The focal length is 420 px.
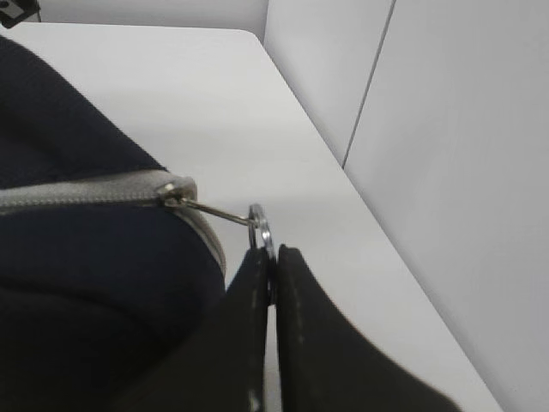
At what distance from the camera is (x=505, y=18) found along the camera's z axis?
0.26 m

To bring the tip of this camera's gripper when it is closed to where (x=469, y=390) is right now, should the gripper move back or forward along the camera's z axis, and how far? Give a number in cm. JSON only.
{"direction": "forward", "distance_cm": 15.6}

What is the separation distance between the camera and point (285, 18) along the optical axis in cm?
66.9

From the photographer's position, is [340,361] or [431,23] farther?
[431,23]

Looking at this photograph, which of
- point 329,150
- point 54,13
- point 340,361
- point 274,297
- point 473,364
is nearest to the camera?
point 340,361

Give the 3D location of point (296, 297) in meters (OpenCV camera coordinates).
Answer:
(0.004, 0.023, 0.090)

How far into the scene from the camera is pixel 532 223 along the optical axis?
0.25 metres

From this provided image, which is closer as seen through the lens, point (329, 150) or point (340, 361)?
point (340, 361)

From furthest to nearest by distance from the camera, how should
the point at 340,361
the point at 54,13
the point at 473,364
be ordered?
the point at 54,13 > the point at 473,364 > the point at 340,361

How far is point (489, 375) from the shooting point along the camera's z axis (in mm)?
286

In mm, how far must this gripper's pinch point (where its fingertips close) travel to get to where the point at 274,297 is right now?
14

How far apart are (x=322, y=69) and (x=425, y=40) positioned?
0.21 meters

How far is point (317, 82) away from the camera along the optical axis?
54.5 cm

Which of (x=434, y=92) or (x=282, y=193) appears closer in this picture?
(x=434, y=92)

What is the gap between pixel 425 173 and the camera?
34.2 cm

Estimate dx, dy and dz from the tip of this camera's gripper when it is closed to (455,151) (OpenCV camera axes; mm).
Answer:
(131, -54, 186)

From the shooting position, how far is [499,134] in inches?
10.53

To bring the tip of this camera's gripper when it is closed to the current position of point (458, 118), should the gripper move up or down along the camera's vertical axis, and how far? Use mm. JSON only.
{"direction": "up", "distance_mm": 76}

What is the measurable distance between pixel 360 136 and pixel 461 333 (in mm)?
213

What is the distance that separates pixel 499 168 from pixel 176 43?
1.874ft

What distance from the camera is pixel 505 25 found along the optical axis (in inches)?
10.18

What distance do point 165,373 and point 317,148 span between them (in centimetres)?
44.0

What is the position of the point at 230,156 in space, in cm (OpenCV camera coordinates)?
(-5.0, -3.7, 45.8)

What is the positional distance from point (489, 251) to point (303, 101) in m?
0.38

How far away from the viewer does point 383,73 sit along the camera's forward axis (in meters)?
0.39

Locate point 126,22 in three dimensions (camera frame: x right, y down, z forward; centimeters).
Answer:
(-26.9, -30.1, 76.2)

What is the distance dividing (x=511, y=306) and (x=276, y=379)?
15.5 centimetres
